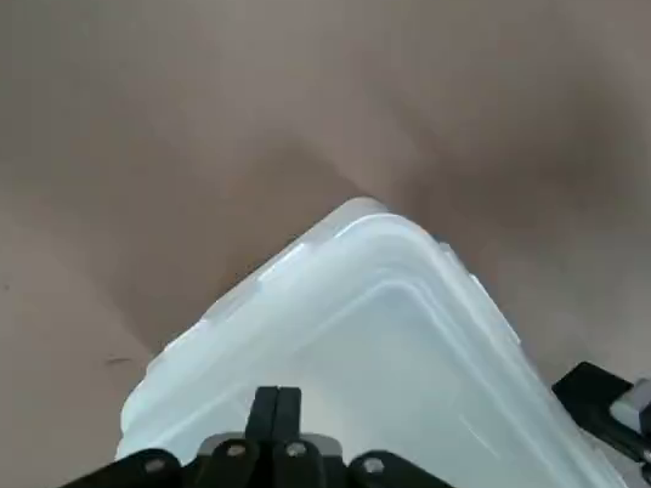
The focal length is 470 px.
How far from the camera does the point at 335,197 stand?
0.278 meters

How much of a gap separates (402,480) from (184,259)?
0.221 metres

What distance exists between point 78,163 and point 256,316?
0.177 meters

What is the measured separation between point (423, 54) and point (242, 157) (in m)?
0.115

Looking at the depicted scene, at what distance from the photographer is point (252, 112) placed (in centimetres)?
26.7

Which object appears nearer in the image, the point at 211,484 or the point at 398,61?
the point at 211,484

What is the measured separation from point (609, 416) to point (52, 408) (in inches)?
12.91

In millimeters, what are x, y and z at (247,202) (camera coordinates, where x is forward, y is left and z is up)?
(279, 47, 25)

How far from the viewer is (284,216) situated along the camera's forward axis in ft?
0.921

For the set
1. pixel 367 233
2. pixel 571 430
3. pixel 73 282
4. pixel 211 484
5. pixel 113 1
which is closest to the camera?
pixel 211 484

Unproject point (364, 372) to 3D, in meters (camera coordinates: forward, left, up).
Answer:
(0.167, -0.014, -0.046)

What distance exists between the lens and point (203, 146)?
271mm

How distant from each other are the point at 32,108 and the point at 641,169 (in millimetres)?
351

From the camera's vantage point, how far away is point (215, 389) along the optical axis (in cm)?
16.5

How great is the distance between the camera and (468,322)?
0.163m

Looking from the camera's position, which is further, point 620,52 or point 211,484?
point 620,52

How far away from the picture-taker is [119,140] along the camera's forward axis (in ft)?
0.886

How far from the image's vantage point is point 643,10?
256 millimetres

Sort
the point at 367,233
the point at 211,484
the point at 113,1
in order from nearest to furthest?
1. the point at 211,484
2. the point at 367,233
3. the point at 113,1

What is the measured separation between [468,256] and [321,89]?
13.1cm

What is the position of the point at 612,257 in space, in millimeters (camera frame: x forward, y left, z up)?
(287, -172, -9)

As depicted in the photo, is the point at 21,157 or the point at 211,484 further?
the point at 21,157

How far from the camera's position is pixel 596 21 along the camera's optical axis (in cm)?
25.7
